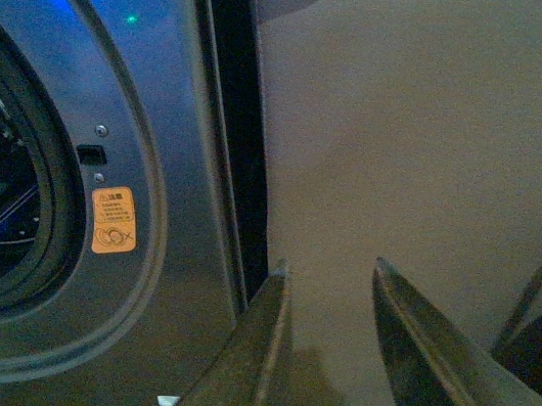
To aim the arm at the washing machine seen at (105, 294), jog it 17.1 centimetres to the left and 20.0 centimetres down.
